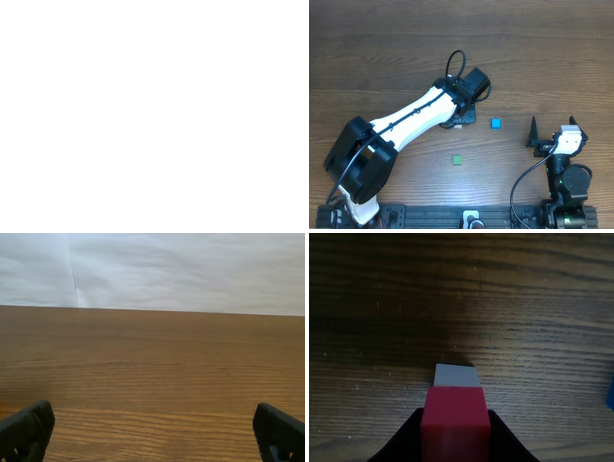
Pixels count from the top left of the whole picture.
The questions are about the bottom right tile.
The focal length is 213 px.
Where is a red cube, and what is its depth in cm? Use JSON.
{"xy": [457, 412], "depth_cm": 8.4}
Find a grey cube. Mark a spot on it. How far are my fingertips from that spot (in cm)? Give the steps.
Where the fingertips would meet: at (452, 422), depth ≈ 9.6 cm
Grey cube: at (457, 376), depth ≈ 12.3 cm
Forward = object depth − fingertip depth = 12.3 − 9.6 = 2.7 cm
Right of the fingertips ≈ 0.2 cm
Down from the fingertips ≈ -1.7 cm
Straight-line distance = √(forward² + right² + down²) = √(2.7² + 0.2² + (-1.7)²) = 3.2 cm
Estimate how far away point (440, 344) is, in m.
0.134
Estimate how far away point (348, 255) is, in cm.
11.7
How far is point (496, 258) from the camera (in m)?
0.119
